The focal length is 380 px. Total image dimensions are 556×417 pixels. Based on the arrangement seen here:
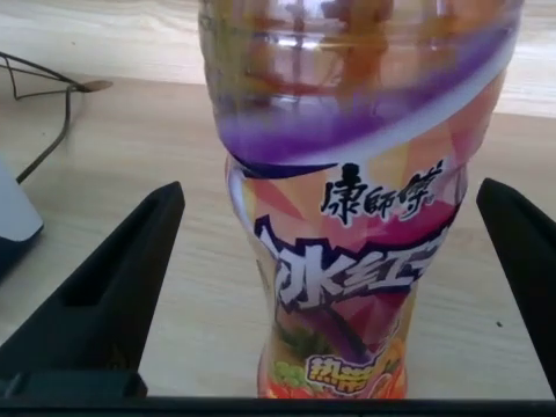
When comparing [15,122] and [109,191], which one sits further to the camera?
[15,122]

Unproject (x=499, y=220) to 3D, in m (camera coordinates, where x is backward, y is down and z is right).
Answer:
(-0.107, 0.004, 0.066)

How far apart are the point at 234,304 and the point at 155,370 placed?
5.8cm

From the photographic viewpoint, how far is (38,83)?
1.878 ft

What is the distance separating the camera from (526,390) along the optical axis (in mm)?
181

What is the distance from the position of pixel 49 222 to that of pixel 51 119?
0.761ft

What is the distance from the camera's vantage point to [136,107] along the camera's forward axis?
1.665 feet

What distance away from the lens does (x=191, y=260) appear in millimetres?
277

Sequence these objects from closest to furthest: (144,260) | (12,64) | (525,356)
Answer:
(144,260) → (525,356) → (12,64)

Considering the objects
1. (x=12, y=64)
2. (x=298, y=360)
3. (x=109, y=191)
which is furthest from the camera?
(x=12, y=64)

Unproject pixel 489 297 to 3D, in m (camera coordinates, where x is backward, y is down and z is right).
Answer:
(-0.230, 0.056, 0.134)

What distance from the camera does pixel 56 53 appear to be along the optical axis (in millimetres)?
623

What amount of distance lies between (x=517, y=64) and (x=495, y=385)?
340 mm

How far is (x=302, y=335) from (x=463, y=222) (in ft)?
0.751

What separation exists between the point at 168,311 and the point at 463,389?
17.3 cm

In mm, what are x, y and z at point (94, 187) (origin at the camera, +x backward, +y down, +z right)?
(-368, -20, -171)

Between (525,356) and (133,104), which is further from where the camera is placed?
(133,104)

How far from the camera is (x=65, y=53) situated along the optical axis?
615 millimetres

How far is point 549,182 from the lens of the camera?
32.5 cm

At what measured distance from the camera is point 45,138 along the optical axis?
46.0 centimetres

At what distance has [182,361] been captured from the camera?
0.211m

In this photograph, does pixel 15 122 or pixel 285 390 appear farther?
pixel 15 122

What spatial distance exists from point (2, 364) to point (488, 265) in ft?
0.873
